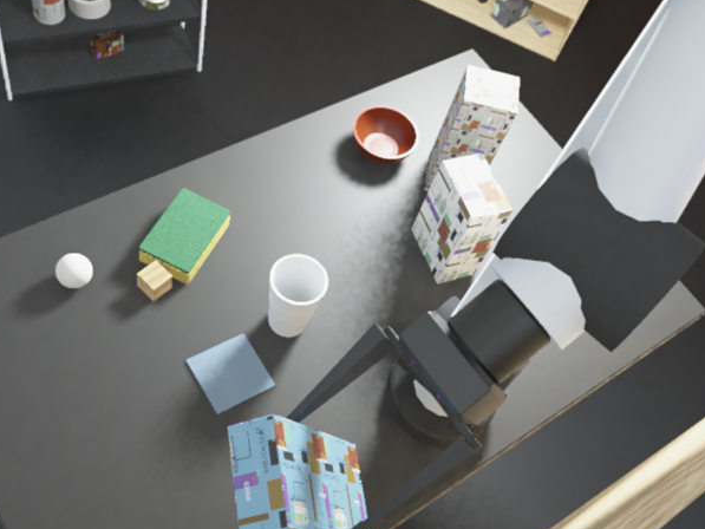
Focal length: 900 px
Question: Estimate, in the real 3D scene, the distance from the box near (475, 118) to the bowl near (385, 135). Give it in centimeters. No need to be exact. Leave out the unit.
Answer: 21

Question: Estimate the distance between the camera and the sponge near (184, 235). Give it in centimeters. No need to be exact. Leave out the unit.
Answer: 117

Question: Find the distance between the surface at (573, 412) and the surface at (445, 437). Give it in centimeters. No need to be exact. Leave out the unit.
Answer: 122

